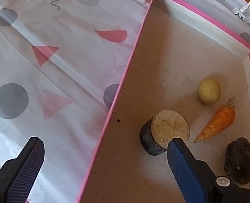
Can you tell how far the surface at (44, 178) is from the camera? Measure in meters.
0.131 m
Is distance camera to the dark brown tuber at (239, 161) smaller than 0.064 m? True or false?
False
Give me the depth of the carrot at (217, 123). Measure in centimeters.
18.6 cm
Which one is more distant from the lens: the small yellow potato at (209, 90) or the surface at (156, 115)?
The small yellow potato at (209, 90)
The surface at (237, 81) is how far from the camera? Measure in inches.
10.0 in
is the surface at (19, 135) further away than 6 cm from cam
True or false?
True
